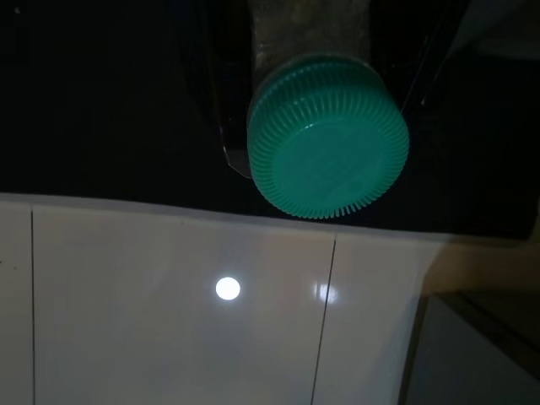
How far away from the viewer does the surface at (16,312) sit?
62.5 centimeters
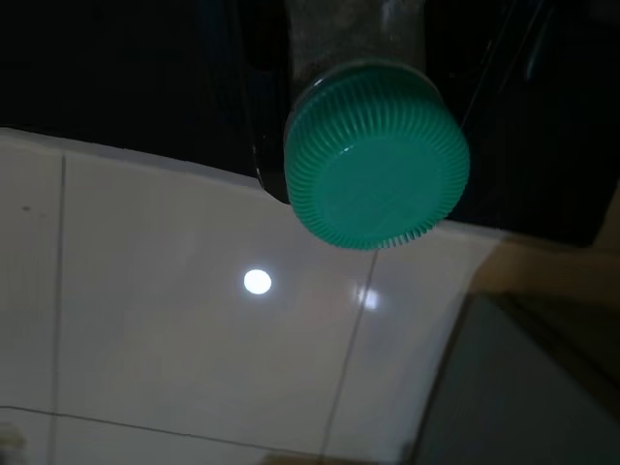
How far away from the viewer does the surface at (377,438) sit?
84.6 centimeters
